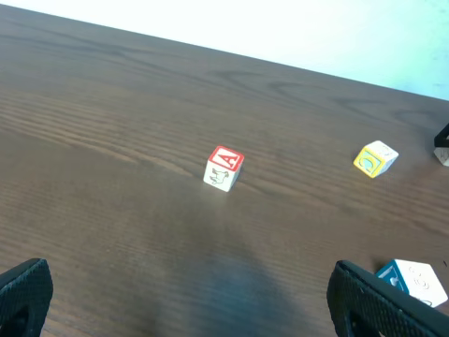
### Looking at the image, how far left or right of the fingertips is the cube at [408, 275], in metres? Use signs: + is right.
0.178

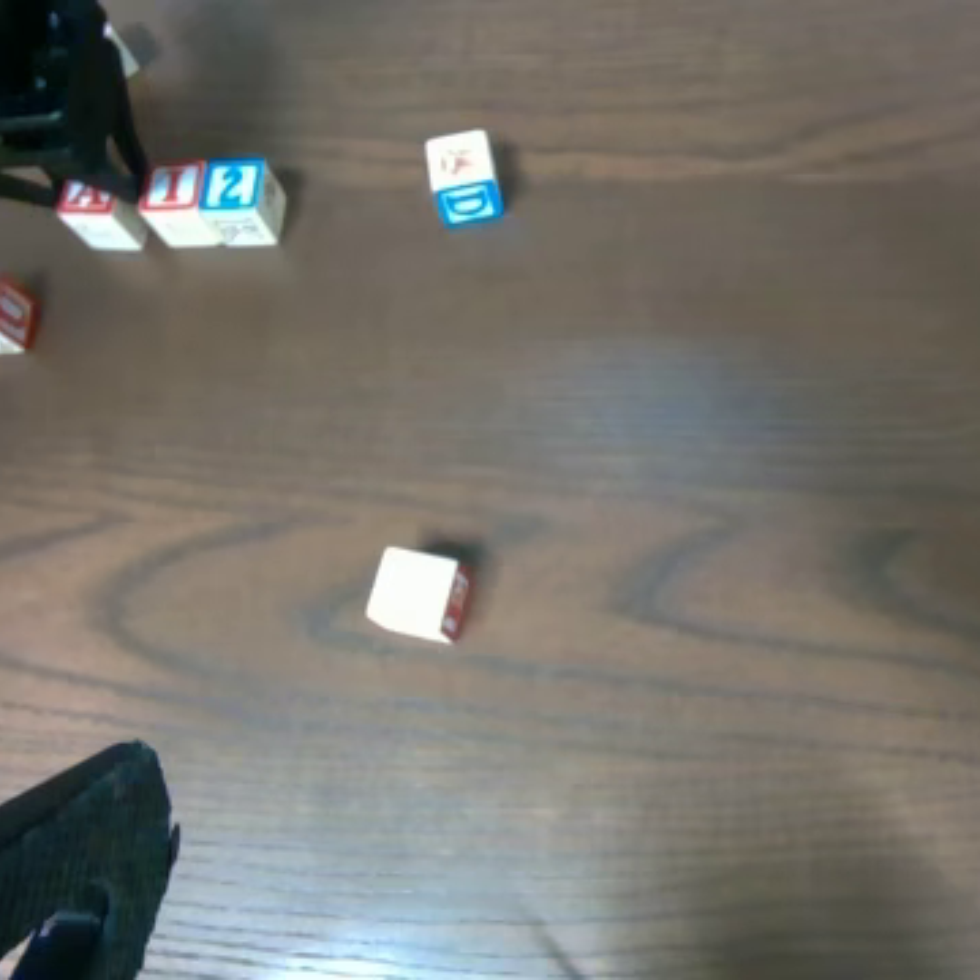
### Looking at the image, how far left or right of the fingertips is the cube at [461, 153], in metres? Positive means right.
-0.061

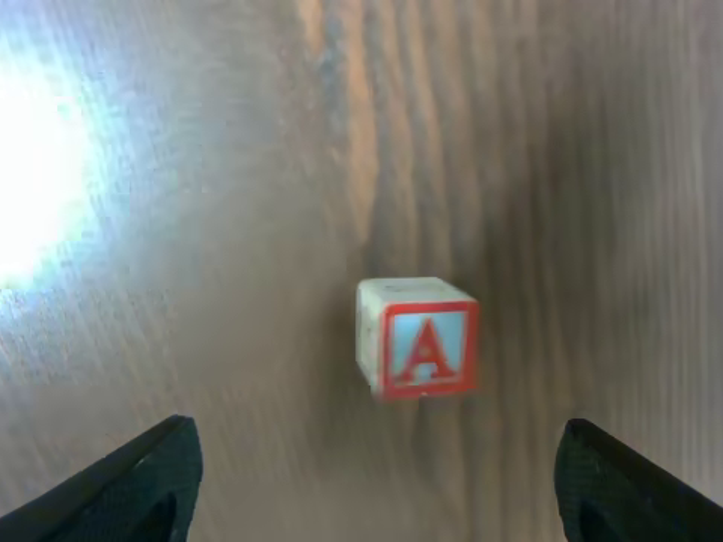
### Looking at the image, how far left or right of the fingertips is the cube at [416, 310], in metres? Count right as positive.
0.013

